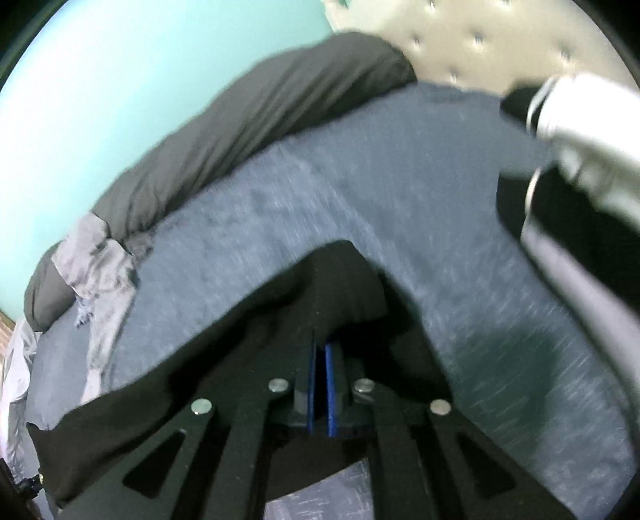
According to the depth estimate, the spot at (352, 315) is 6 inches from the camera.
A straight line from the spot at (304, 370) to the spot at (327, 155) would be 16 inches long.
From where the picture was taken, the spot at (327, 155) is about 16 inches away.
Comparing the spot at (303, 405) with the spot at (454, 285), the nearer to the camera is the spot at (303, 405).
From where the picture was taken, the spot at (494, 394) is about 4 inches away.
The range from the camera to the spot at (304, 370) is 3 inches.
